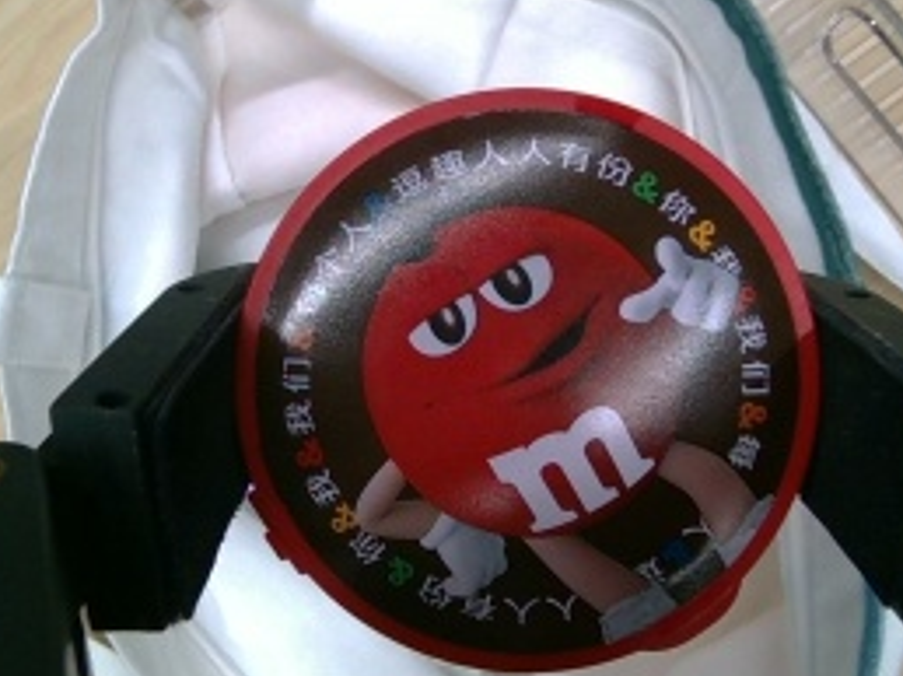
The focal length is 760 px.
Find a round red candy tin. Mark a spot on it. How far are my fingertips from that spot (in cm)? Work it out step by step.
Where the fingertips would meet: at (533, 332), depth ≈ 11.2 cm
Round red candy tin: at (530, 345), depth ≈ 7.2 cm
Ahead = object depth - fingertip depth = 7.2 - 11.2 = -4.0 cm
Right of the fingertips ≈ -0.4 cm
Down from the fingertips ≈ 0.0 cm
Total distance = √(ahead² + right² + down²) = √((-4.0)² + (-0.4)² + 0.0²) = 4.0 cm
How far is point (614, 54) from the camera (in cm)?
23.4
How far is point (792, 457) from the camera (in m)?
0.074
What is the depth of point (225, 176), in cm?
26.3
